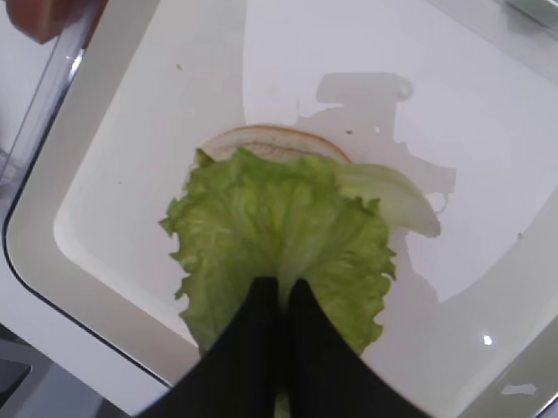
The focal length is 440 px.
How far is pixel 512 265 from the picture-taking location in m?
0.204

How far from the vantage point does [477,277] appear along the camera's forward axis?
20.8 centimetres

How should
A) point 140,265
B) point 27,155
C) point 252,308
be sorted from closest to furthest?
point 252,308
point 27,155
point 140,265

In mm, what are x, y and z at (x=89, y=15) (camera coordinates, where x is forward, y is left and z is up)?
(187, 81, 83)

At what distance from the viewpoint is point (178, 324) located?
0.247m

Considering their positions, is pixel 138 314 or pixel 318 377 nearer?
pixel 318 377

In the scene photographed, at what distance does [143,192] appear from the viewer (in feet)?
0.752

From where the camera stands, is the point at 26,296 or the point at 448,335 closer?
the point at 448,335

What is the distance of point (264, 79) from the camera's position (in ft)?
0.665

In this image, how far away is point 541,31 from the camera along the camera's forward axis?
177 millimetres

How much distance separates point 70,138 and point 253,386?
0.605ft

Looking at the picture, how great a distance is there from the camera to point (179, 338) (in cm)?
24.8

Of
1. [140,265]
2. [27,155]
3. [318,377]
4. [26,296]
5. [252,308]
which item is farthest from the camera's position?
[26,296]

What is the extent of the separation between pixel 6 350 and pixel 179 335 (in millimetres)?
295

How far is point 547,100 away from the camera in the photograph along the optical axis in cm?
18.3

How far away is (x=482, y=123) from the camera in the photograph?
190 mm

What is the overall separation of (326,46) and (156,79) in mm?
83

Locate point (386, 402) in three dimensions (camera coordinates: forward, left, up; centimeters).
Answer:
(6.7, -1.6, -2.9)

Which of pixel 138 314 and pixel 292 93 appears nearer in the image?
pixel 292 93

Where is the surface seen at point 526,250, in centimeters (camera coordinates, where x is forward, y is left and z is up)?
(20.1, -11.2, -1.9)

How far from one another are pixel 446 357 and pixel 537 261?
64 millimetres

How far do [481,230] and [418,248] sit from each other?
29mm
